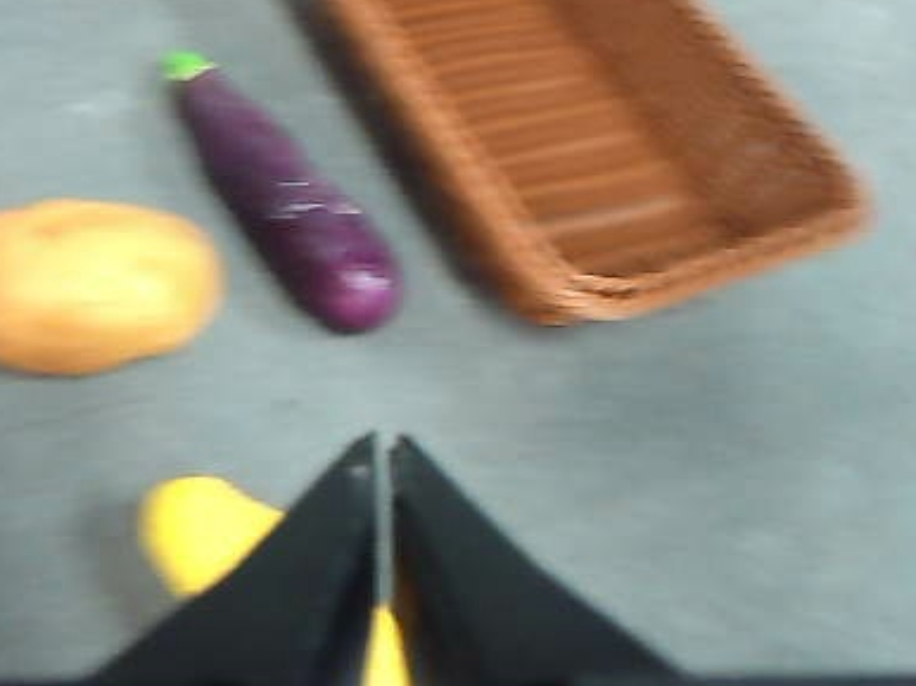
Prompt: The arm must reach the dark purple vegetable seen at (x=321, y=245), starting from the yellow vegetable seen at (x=51, y=286); which direction across the image is that, right or left?
Response: Right.

Prompt: If you cut the photo vertically between the dark purple vegetable seen at (x=321, y=245) and the yellow vegetable seen at (x=51, y=286), would the yellow vegetable seen at (x=51, y=286) be on the right-hand piece?
Response: No.

